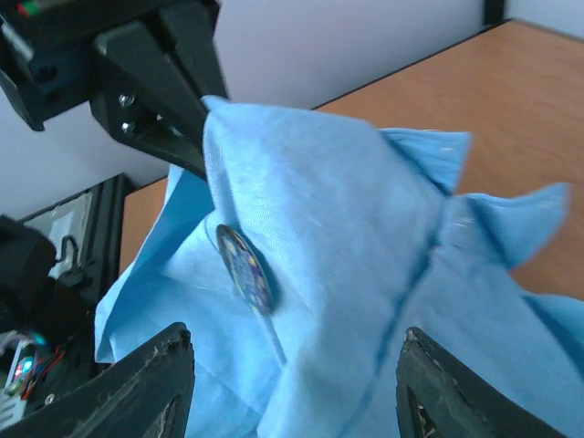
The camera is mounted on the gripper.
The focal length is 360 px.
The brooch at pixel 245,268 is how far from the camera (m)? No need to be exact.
0.15
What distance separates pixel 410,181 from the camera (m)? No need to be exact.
0.18
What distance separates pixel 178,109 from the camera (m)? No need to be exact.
0.14
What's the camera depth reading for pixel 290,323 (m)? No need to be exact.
0.15
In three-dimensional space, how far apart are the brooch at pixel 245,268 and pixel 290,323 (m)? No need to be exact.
0.03
